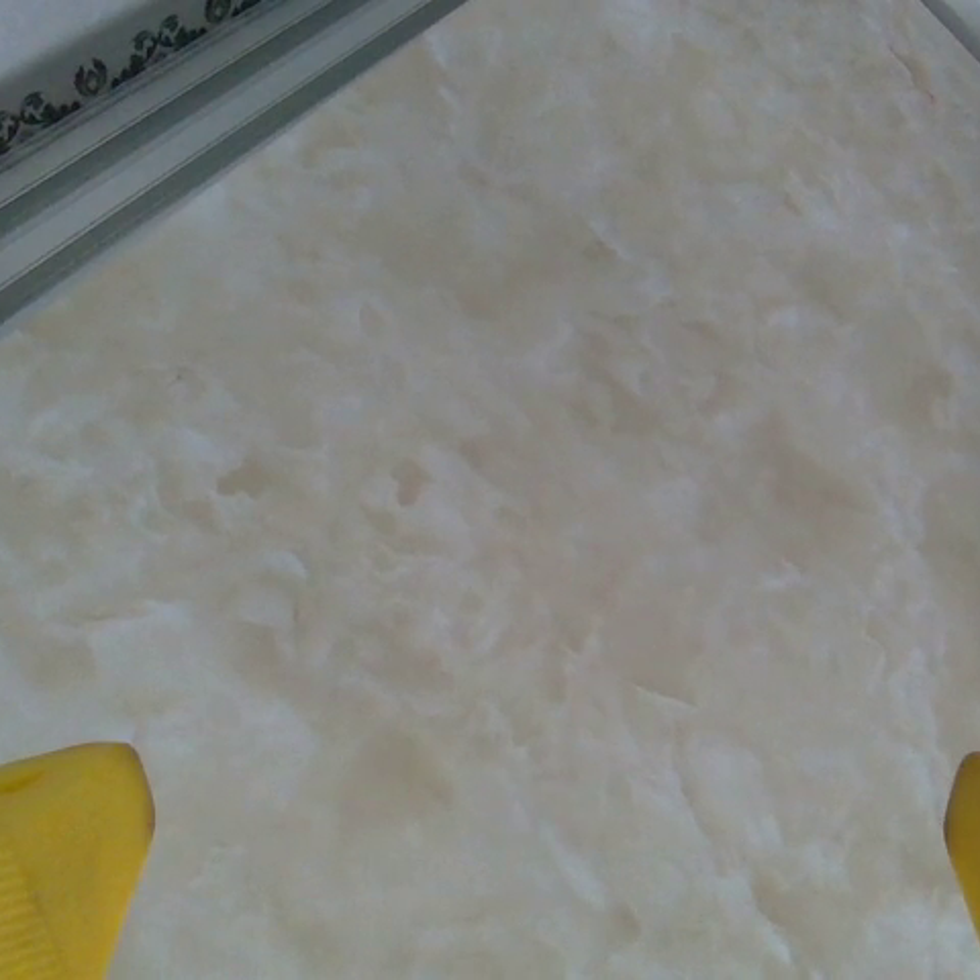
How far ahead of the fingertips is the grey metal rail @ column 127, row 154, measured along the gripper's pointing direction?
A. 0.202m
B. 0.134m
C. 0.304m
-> A
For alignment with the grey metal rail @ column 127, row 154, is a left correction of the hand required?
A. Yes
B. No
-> A
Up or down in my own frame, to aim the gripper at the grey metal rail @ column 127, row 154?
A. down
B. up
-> B
